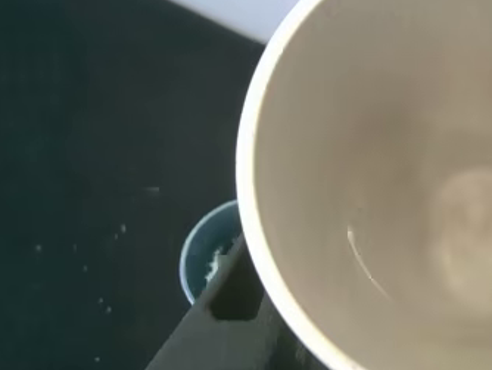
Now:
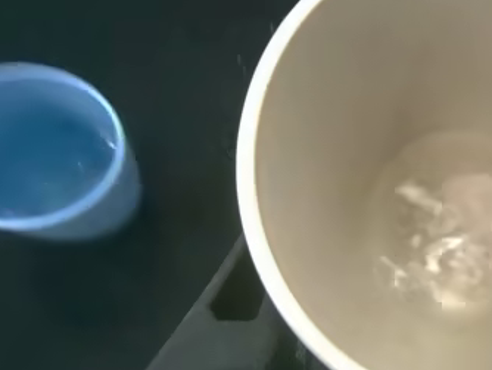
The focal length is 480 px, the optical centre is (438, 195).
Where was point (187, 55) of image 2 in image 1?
[16, 299]
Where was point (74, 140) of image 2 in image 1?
out of view
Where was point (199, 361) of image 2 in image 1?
on the gripper
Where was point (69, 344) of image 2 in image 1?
out of view
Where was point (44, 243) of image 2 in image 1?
out of view
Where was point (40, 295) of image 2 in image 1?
out of view
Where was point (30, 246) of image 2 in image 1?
out of view
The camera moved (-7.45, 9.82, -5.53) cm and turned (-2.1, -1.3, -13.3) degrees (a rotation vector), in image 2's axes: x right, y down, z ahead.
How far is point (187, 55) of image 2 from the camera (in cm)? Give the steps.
Match in image 1: (16, 299)
Lens distortion: too large to triangulate
Estimated depth ~ 35.7 cm
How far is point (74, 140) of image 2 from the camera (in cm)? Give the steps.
Match in image 1: out of view, so can't triangulate
Estimated depth ~ 29.0 cm
